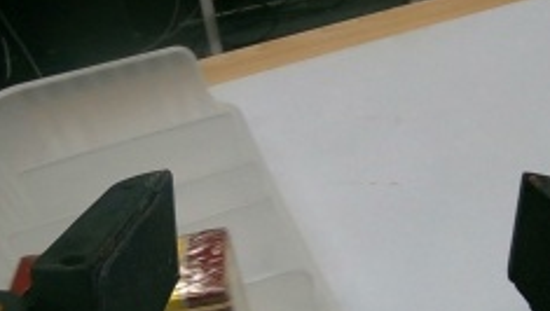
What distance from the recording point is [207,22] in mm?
1588

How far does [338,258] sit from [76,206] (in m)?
0.154

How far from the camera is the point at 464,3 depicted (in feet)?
1.788

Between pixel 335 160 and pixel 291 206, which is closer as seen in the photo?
pixel 291 206

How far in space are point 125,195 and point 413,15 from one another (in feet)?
1.659

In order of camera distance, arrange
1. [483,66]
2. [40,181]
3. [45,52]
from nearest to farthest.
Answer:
[40,181]
[483,66]
[45,52]

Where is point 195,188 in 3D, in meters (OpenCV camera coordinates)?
(-0.042, 0.018, 0.271)

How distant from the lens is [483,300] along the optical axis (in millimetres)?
254

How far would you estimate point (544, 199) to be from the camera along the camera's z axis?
88mm

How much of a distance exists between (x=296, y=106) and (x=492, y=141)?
0.151 m

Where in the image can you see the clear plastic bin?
(150,148)

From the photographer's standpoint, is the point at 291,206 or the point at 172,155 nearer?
the point at 172,155

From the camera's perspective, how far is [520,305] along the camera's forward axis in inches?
9.82

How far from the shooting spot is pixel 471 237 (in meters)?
0.286

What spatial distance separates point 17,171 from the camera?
0.291 meters

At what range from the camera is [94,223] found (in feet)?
0.264

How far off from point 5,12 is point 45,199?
1440mm

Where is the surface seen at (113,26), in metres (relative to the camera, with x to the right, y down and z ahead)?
(-0.455, -0.363, 1.472)
